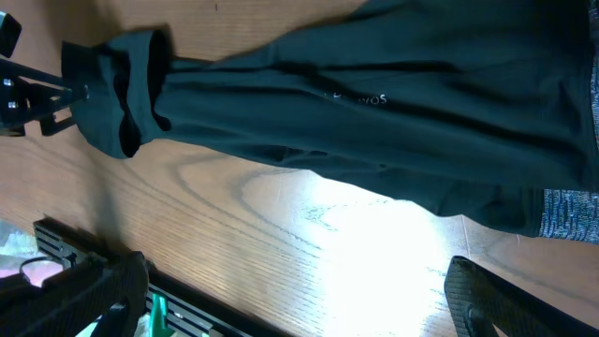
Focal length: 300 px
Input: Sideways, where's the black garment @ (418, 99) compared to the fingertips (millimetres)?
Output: right 87 millimetres
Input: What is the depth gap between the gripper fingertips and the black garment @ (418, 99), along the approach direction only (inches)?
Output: 5.8 inches
